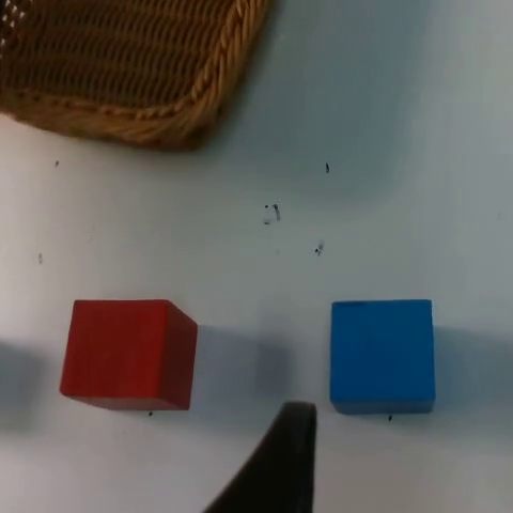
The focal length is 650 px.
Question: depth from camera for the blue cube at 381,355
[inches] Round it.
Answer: Roughly 12 inches.

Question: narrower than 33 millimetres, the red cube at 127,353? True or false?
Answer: false

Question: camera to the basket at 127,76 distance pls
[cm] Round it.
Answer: Approximately 44 centimetres.

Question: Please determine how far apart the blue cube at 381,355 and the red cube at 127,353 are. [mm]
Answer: approx 126 millimetres

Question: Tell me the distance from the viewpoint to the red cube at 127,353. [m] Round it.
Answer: The depth is 0.33 metres.

